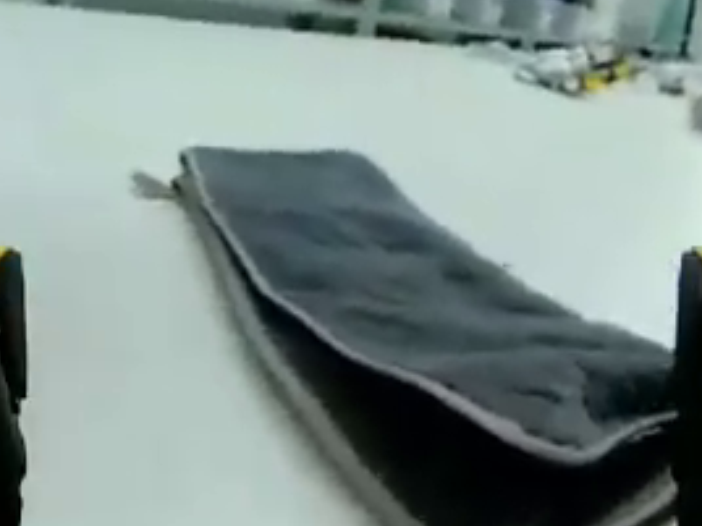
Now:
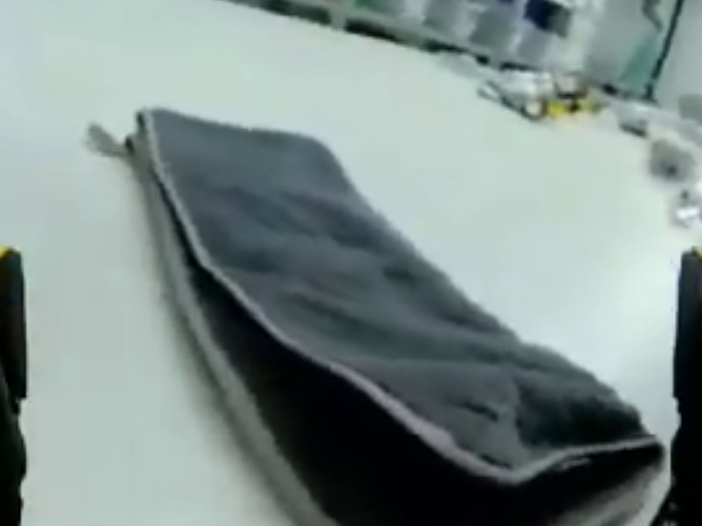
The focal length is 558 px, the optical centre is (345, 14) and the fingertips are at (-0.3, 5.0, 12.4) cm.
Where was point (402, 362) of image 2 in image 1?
[464, 358]
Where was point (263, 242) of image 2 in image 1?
[316, 260]
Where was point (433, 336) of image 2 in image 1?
[494, 329]
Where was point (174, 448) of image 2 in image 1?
[261, 471]
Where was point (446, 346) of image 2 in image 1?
[508, 337]
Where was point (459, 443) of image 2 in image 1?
[526, 429]
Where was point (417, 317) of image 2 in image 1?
[477, 313]
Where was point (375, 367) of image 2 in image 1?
[438, 367]
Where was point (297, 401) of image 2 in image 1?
[369, 412]
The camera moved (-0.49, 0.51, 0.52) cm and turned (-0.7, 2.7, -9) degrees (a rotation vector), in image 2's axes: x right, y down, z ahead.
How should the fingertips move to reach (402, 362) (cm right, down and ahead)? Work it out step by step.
Same point in image 1: (464, 358)
Lens distortion: too large to triangulate
Depth ≈ 17.5 cm
Right of the camera ≈ 2.1 cm
Down from the camera ≈ 12.8 cm
From the fingertips = (right, down, depth) − fingertips = (2.1, 12.8, 17.5) − (-0.3, 5.0, 12.4) = (2.4, 7.8, 5.1) cm
Between the fingers? no
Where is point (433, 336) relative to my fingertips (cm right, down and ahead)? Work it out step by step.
Same point in image 1: (494, 329)
Lens distortion: too large to triangulate
Depth ≈ 22.8 cm
Right of the camera ≈ 4.1 cm
Down from the camera ≈ 15.2 cm
From the fingertips = (right, down, depth) − fingertips = (4.1, 15.2, 22.8) − (-0.3, 5.0, 12.4) = (4.4, 10.2, 10.4) cm
Between the fingers? no
